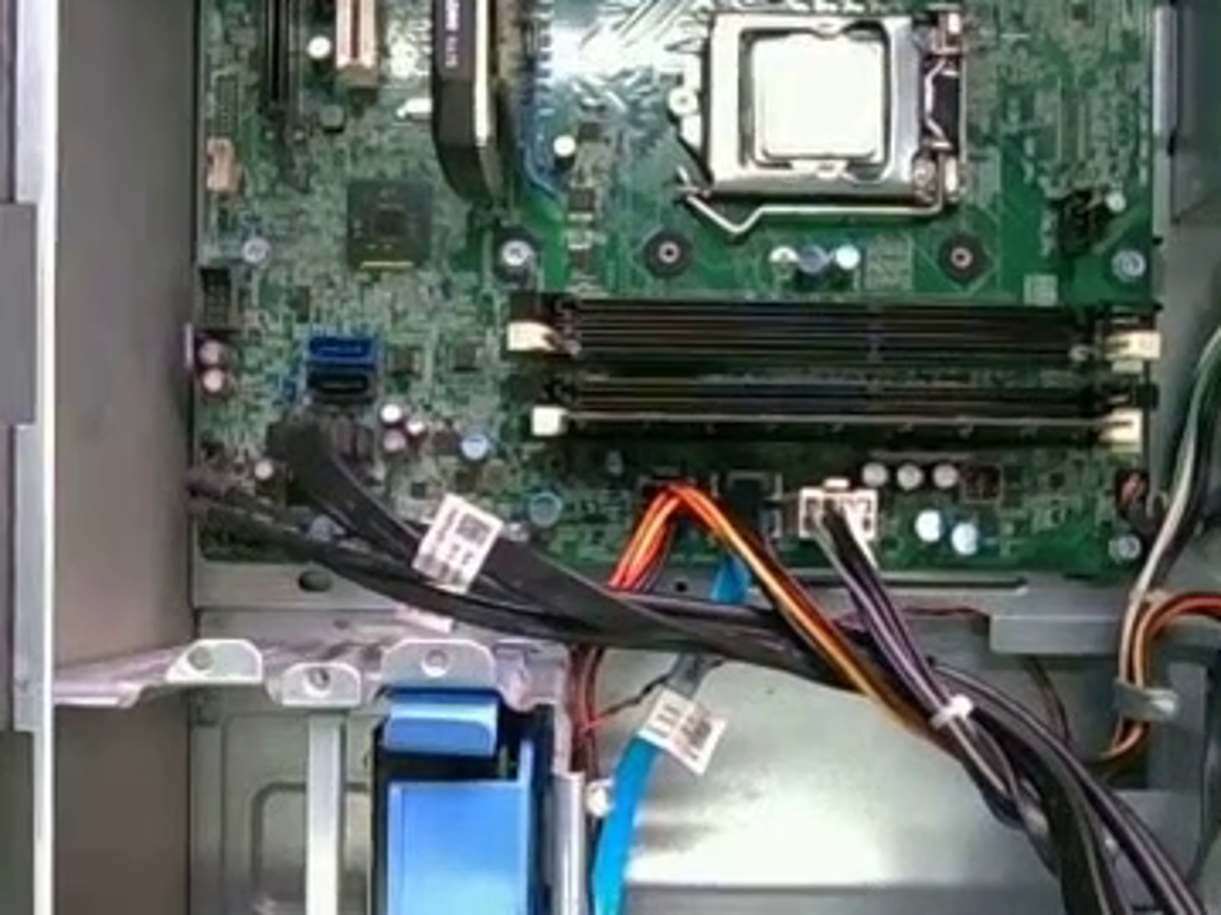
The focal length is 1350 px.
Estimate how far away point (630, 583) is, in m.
0.303
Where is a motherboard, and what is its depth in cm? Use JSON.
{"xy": [675, 107], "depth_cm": 34.1}
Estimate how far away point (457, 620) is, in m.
0.292
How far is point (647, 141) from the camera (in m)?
0.344
